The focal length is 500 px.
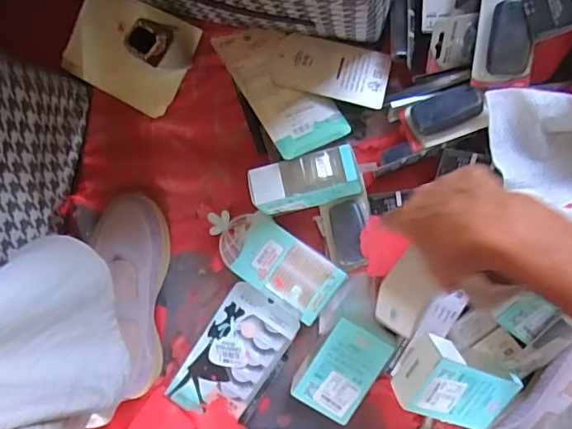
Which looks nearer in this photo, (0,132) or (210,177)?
(0,132)

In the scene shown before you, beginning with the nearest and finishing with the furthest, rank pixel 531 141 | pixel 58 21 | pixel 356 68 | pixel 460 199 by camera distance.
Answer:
pixel 460 199 < pixel 531 141 < pixel 356 68 < pixel 58 21

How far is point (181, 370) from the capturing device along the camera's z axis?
1.973 feet

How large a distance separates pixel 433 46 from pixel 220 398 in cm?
45.6

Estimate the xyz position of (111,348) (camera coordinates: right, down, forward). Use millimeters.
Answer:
(-171, 131, 491)

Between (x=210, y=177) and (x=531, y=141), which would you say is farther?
(x=210, y=177)

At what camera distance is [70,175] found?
23.76 inches

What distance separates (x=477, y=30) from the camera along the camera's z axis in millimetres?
469

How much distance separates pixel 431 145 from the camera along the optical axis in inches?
19.68

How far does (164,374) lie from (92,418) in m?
0.163

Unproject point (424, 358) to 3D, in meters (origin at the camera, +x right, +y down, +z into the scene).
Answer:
(0.136, 0.141, 0.487)

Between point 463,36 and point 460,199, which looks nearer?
point 460,199

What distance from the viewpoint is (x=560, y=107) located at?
0.437 metres

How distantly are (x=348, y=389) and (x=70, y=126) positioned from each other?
433mm

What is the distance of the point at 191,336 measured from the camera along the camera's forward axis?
24.07 inches

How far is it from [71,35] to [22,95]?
141mm

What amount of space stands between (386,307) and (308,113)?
21.2 cm

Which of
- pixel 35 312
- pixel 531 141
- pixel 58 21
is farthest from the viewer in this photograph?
pixel 58 21

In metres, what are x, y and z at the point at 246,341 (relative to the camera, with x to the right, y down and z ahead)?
(-0.046, 0.148, 0.585)

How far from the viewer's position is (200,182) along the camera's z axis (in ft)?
1.918

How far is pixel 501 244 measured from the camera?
0.922 ft

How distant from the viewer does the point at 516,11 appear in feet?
1.460

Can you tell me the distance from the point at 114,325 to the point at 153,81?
0.274 m
